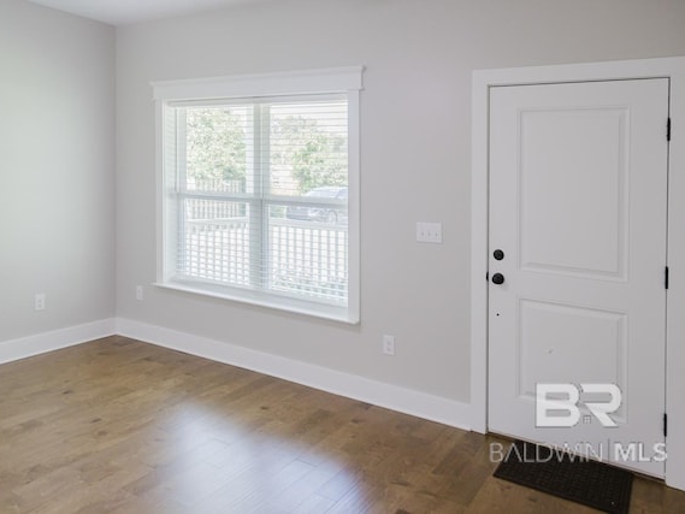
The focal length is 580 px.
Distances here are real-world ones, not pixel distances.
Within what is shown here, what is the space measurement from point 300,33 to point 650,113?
2.22 metres

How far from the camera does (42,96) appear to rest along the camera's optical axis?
14.7ft

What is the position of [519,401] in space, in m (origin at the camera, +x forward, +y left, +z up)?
(3.14, -0.96, -0.78)

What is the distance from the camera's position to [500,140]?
3.09m

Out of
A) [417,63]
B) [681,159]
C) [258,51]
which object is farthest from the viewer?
[258,51]

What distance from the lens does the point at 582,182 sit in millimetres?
2871

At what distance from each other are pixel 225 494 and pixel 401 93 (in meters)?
2.35

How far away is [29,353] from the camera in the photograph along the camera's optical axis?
14.8 feet

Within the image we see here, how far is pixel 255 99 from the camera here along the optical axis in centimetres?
414

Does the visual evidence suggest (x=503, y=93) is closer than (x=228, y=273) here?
Yes

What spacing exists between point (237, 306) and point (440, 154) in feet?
6.41

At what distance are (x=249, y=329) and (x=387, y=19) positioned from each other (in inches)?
91.4

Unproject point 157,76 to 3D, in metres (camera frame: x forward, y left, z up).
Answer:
(4.70, 1.49, 1.45)

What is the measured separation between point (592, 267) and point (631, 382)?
0.58 meters

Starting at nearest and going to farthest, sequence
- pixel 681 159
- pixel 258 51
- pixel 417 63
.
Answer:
pixel 681 159 → pixel 417 63 → pixel 258 51

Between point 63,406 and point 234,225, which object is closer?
point 63,406

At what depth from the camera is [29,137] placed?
14.5 ft

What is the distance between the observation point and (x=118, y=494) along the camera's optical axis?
259 cm

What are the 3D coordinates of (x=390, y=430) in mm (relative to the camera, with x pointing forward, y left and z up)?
(3288, -272, -979)

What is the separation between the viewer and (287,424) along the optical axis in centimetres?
335

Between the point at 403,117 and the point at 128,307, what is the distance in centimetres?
305

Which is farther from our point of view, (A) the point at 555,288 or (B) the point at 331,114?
(B) the point at 331,114

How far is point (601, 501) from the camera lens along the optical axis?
8.44 feet
